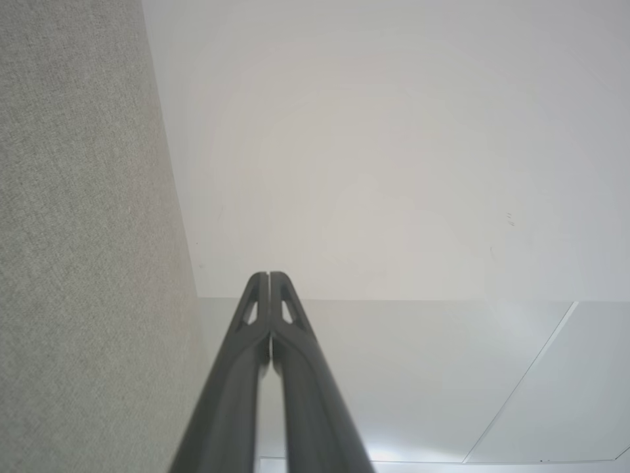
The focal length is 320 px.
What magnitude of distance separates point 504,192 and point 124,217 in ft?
2.00

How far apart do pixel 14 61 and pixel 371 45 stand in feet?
1.51

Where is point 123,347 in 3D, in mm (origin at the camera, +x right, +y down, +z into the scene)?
(-153, 89, 241)

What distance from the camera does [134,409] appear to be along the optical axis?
26.7 centimetres

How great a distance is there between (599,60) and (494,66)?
148mm

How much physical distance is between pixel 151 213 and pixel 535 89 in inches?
22.21

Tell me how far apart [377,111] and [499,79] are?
0.18m

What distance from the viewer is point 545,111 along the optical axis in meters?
0.52

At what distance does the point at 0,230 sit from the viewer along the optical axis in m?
0.13

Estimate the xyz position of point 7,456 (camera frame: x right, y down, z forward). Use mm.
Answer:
(-151, 111, 135)

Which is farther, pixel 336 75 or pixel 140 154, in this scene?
pixel 336 75

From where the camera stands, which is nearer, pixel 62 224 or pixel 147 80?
pixel 62 224

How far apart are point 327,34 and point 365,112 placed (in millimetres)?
130

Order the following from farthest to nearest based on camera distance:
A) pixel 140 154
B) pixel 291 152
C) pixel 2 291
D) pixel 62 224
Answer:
pixel 291 152 → pixel 140 154 → pixel 62 224 → pixel 2 291

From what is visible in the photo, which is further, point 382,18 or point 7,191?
point 382,18

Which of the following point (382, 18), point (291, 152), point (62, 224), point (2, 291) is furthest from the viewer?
point (291, 152)

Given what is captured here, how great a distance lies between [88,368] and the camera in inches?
7.73

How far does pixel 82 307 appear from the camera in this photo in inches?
7.35

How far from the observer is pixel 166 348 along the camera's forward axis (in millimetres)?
336

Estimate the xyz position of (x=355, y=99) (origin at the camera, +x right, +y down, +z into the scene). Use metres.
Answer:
(0.064, -0.220, 0.515)

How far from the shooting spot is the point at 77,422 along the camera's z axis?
0.613 feet

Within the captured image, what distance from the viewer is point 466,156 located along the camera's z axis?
56.6 cm

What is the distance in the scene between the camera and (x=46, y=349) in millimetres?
158
